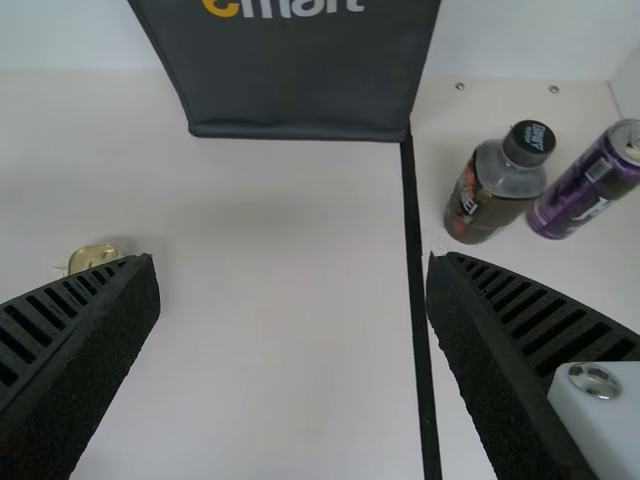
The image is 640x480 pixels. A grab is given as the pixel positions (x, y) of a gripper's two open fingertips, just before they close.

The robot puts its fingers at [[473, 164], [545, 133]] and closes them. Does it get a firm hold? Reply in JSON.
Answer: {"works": true}

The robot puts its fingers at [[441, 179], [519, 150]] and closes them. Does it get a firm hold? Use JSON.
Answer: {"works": false, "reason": "finger_hits_object"}

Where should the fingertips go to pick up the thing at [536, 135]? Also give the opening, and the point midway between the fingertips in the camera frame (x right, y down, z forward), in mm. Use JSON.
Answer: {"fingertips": [[472, 145], [559, 180]], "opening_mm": 84, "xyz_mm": [182, -72, 366]}

